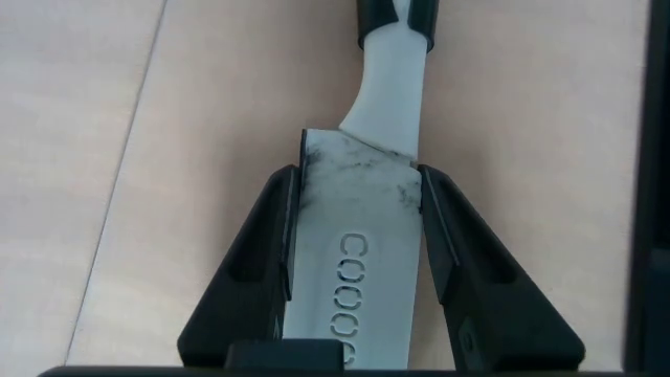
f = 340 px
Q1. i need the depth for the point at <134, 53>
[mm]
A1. It's roughly 133 millimetres from the lens.

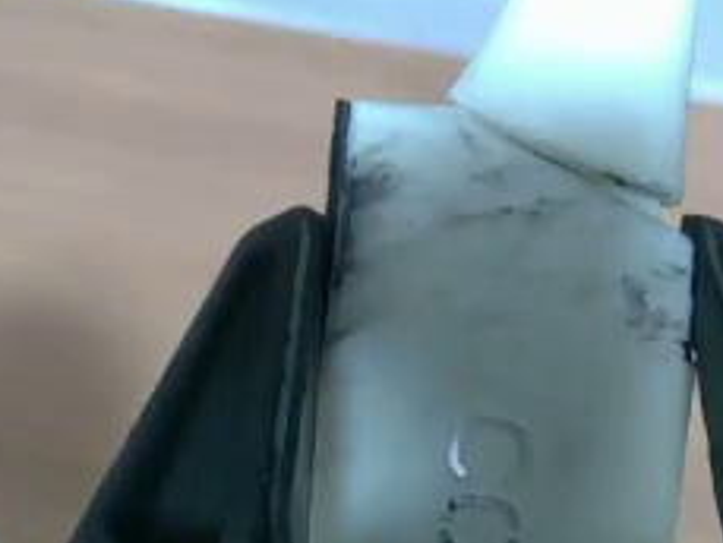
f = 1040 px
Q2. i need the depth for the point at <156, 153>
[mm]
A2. It's roughly 600 millimetres from the lens.

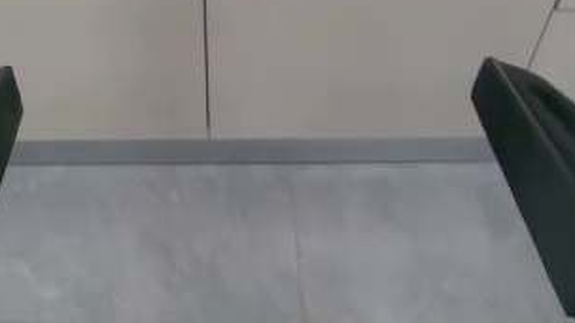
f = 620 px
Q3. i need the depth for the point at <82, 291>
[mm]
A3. It's roughly 836 millimetres from the lens.

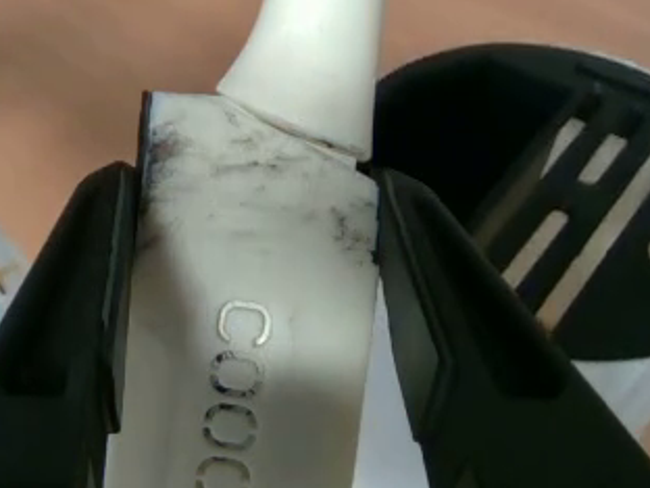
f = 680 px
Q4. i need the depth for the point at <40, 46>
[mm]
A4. It's roughly 605 millimetres from the lens.

